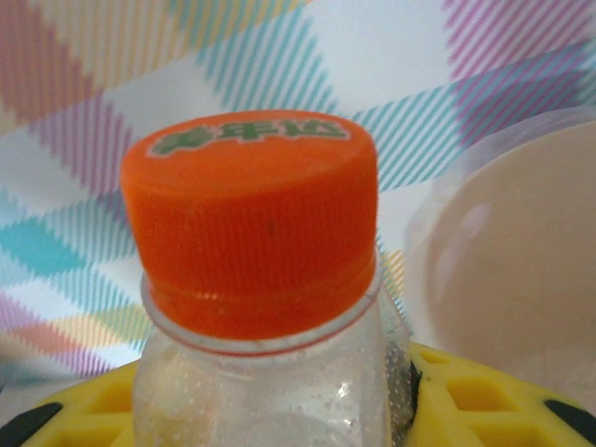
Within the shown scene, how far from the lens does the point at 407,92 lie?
28.1 centimetres

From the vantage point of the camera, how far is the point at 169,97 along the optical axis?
0.294 m

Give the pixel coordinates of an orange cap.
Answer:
(251,223)

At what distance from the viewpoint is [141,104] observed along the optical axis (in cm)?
30.0

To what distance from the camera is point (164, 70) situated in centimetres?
27.9

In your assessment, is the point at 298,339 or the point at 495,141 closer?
the point at 298,339

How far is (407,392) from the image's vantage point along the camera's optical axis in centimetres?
7.4

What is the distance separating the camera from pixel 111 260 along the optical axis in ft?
1.456

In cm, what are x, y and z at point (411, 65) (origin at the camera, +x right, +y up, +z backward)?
(8.6, 11.7, -26.6)

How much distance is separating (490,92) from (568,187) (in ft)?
0.306

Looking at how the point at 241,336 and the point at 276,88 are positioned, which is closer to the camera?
the point at 241,336

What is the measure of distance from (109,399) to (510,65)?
311mm

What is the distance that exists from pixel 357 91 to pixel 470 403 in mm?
252

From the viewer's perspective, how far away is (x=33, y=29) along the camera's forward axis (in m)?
0.263

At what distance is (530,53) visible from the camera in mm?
256

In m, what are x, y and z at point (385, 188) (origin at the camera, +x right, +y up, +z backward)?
(0.086, 0.034, -0.345)

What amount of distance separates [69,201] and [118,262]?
99mm

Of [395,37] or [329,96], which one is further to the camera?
[329,96]
